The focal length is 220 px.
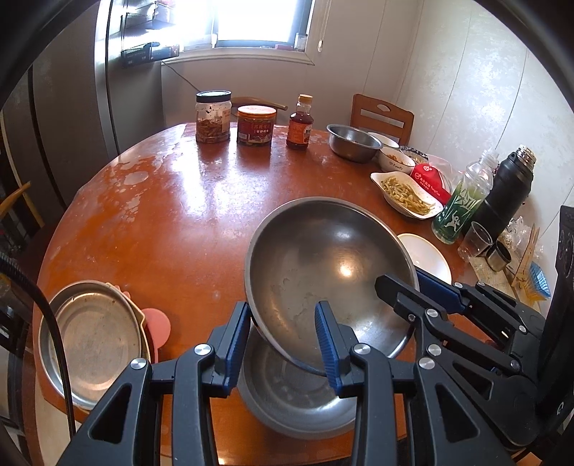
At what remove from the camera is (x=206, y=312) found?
236mm

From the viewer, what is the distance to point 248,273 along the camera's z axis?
0.117 m

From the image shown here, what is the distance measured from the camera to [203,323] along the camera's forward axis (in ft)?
0.743

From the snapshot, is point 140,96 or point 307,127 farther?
point 140,96

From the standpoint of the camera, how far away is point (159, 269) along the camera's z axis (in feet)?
0.855

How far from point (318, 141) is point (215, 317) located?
0.591 m

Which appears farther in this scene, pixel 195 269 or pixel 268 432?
pixel 195 269

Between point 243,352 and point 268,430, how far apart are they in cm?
14.7

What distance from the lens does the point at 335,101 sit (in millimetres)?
1161

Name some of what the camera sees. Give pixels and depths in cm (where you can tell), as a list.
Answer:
- black flask (506,193)
- green bottle (460,204): 32.5 cm
- round brown table (186,215): 33.2 cm
- sauce bottle (300,122): 48.7 cm
- steel plate (93,337)
- large steel bowl (323,258): 16.6 cm

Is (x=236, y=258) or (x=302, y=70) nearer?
(x=236, y=258)

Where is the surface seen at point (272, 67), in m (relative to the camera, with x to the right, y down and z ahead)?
(-0.071, -1.079, 0.970)

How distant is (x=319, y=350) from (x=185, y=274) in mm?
205

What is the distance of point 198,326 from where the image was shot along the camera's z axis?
0.223 m

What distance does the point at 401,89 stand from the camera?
3.431 ft

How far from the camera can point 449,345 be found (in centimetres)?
7.8

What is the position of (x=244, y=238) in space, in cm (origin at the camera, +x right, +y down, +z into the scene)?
(-5.8, -1.8, 31.8)

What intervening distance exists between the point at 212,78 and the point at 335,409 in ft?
4.921
